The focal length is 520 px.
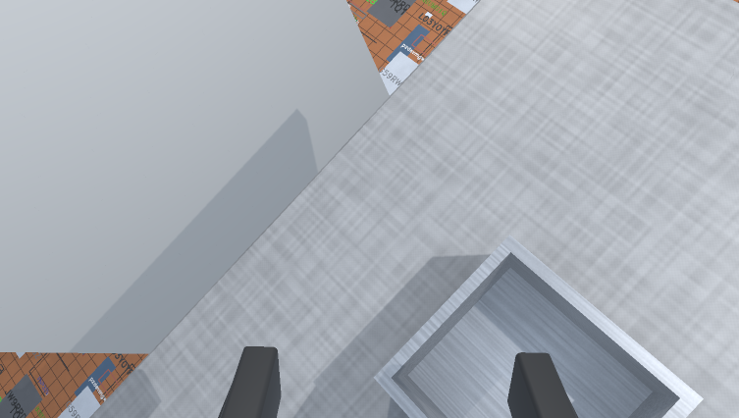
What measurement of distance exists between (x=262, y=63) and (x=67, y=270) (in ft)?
1.299

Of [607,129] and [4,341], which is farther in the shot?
[4,341]

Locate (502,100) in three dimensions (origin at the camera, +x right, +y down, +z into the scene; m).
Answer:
(0.073, -0.059, 0.286)

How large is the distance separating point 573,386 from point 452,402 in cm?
5.6

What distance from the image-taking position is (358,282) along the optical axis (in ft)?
0.913

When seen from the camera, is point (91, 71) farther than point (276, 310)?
Yes

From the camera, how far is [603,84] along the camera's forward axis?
0.899 feet

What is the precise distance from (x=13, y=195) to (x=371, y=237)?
502 millimetres

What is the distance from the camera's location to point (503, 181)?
0.273m

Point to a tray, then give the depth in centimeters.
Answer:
[537,317], 24.8 centimeters

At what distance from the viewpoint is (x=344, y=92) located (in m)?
0.927

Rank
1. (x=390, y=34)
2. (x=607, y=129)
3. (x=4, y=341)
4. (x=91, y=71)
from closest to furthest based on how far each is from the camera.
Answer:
(x=607, y=129) → (x=91, y=71) → (x=4, y=341) → (x=390, y=34)

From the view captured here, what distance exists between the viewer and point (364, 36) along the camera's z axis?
1.152 meters

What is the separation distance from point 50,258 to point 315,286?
55.9 centimetres

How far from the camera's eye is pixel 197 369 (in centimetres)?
28.8

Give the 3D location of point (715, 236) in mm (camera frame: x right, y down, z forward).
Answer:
(161, 13, 241)

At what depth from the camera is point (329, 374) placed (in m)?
0.269

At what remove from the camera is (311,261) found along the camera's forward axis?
288mm
